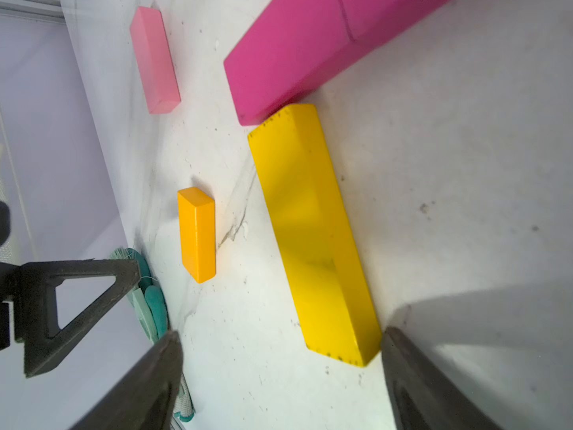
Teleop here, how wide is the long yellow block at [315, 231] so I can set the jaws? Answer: My estimate is 3.2 centimeters.
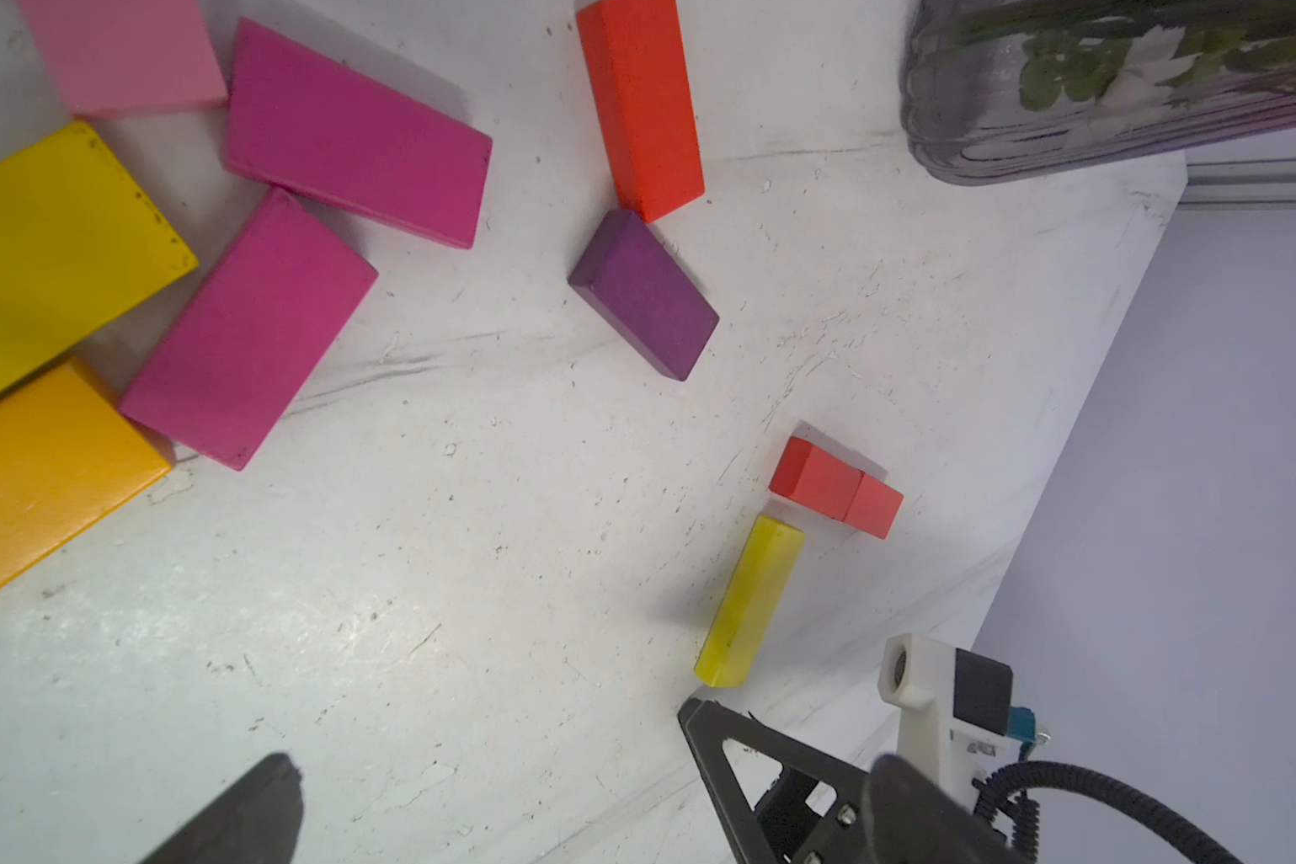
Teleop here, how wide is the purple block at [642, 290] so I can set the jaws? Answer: My estimate is 3.3 centimeters.
